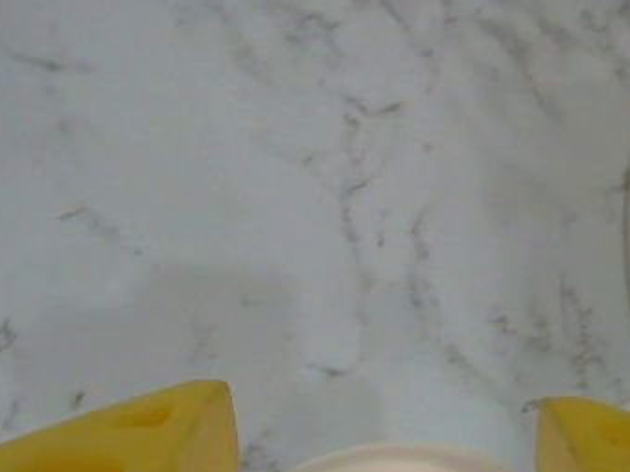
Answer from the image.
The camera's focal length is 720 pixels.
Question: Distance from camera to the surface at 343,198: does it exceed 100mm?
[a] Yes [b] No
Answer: [a] Yes

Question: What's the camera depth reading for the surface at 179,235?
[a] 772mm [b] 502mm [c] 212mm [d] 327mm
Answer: [c] 212mm

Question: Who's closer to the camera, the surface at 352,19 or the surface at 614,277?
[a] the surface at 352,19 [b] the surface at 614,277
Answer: [a] the surface at 352,19

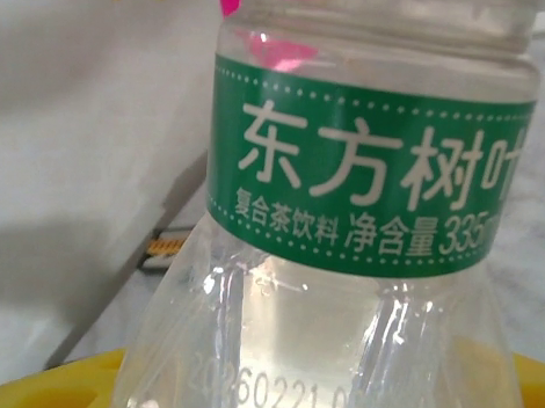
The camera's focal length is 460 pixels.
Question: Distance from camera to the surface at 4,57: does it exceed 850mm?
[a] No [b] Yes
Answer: [a] No

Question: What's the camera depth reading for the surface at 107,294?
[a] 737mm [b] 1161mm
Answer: [a] 737mm

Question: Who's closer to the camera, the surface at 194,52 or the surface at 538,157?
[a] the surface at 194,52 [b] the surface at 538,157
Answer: [b] the surface at 538,157

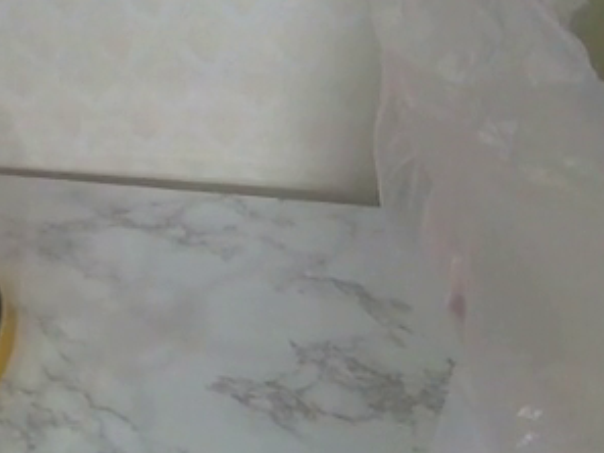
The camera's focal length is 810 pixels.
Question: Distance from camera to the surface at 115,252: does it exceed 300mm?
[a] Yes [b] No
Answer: [a] Yes

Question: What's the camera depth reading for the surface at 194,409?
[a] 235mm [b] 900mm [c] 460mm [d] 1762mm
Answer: [c] 460mm

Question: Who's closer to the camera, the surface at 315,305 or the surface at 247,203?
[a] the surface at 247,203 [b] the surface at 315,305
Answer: [b] the surface at 315,305

